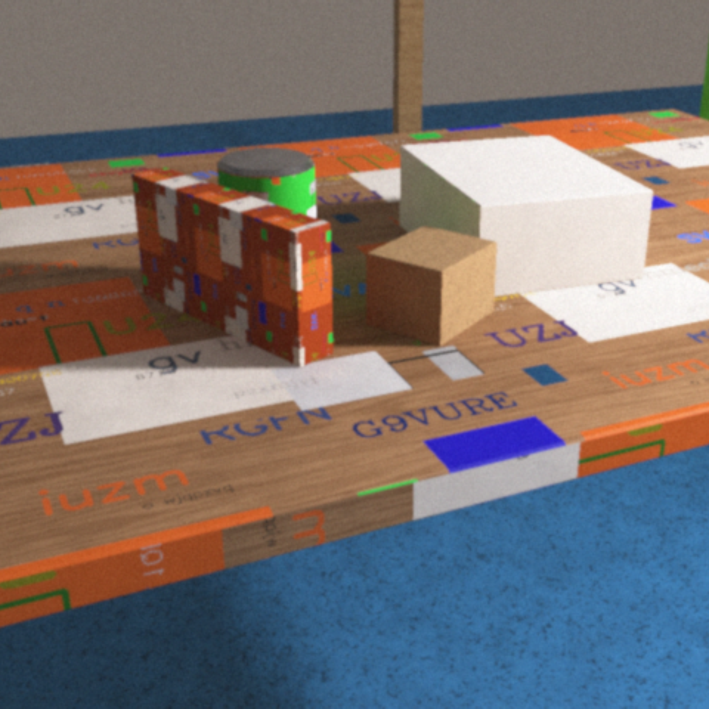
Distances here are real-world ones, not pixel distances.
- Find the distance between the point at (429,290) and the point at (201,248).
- 16.9 centimetres
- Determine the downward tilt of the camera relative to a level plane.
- 25°
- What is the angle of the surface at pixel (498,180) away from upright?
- 90°
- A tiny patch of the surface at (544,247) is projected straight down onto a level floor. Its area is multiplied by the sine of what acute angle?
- 0°
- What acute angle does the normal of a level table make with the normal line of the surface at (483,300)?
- 90°
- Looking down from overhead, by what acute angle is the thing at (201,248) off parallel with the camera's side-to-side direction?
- 46°
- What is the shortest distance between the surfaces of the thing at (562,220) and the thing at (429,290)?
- 1.5 centimetres
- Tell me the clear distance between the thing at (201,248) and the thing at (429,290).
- 5.3 centimetres
